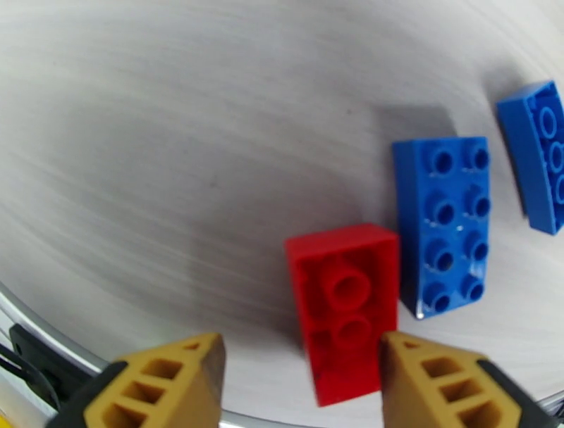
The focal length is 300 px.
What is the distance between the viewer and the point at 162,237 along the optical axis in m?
0.10

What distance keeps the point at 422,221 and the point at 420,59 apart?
63mm

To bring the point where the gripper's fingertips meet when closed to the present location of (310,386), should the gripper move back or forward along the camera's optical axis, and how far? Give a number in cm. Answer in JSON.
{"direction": "forward", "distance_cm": 2.6}

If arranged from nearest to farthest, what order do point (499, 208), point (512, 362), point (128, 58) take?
point (128, 58), point (499, 208), point (512, 362)

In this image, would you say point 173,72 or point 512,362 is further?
point 512,362

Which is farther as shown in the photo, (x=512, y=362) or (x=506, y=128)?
(x=512, y=362)

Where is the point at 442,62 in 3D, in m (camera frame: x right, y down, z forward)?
(0.060, -0.058, 0.097)

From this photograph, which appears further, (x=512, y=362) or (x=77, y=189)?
(x=512, y=362)

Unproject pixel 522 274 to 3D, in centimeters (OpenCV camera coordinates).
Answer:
(12.2, 3.8, 11.7)

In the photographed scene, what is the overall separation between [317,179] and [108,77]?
0.09 m

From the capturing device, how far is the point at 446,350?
0.224 ft

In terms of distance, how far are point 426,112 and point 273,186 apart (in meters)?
0.06

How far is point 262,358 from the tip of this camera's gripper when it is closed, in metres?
0.03

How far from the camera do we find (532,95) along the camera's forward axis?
78 millimetres

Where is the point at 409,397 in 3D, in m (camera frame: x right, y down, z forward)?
(0.030, 0.051, 0.060)

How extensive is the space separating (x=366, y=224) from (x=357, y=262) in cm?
2.1

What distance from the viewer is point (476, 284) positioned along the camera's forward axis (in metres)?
0.09

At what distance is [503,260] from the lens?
114 mm

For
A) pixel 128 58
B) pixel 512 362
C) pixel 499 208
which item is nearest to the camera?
pixel 128 58

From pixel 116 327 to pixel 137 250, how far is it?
44 mm

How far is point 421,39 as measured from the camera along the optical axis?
9.5 cm

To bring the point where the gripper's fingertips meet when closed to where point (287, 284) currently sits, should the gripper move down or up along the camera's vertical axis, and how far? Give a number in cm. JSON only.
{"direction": "up", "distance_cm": 1.9}

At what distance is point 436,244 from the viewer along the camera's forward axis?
89 mm

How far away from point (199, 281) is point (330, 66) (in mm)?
92

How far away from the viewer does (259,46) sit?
3.63 inches

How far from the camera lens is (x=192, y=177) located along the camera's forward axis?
0.322 ft

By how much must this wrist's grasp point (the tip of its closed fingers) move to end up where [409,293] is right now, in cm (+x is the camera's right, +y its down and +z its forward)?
(4.0, -1.6, 0.9)
